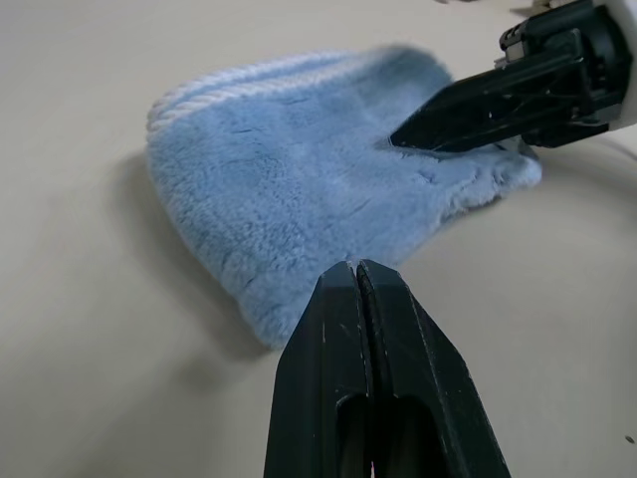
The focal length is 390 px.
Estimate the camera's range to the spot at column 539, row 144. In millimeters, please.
Approx. 201mm
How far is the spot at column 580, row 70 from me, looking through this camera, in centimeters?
Approx. 16.2cm
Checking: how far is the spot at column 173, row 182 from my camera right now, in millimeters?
Approx. 146mm
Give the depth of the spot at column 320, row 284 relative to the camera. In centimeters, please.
Approx. 8.1cm
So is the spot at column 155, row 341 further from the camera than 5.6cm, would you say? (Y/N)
Y
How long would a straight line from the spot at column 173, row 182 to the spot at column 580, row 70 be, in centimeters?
Approx. 17.2cm
